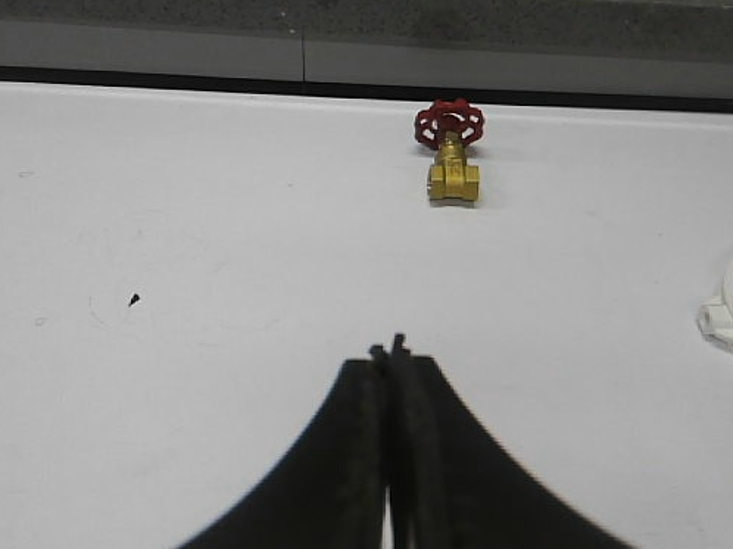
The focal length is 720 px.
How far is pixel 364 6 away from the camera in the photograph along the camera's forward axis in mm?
539

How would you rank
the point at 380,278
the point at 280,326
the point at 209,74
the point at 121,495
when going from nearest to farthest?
the point at 121,495
the point at 280,326
the point at 380,278
the point at 209,74

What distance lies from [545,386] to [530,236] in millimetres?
123

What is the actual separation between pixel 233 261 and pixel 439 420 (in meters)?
0.376

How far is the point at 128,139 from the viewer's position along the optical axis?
0.546 metres

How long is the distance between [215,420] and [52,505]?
8.2 centimetres

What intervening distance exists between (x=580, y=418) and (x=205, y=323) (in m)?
0.218

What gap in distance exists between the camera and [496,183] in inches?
20.74

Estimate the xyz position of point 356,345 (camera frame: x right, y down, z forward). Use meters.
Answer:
(-0.005, 0.041, 0.420)

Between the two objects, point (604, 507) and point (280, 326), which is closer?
point (604, 507)

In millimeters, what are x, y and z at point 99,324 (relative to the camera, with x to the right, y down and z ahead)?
(-153, 28, 423)

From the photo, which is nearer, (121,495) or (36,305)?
(121,495)

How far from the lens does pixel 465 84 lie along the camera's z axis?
1.943 ft

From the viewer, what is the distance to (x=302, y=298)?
0.443 m

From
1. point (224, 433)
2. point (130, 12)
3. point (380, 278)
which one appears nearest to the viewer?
point (224, 433)

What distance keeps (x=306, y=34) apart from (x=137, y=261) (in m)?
0.228

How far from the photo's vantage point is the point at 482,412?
0.392m

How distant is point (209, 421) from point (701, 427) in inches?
10.22

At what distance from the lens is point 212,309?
17.05 inches

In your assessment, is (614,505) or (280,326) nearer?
(614,505)

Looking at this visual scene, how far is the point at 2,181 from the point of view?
1.665ft

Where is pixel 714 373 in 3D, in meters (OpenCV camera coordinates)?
(0.198, 0.056, 0.413)

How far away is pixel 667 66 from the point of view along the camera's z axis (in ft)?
1.872
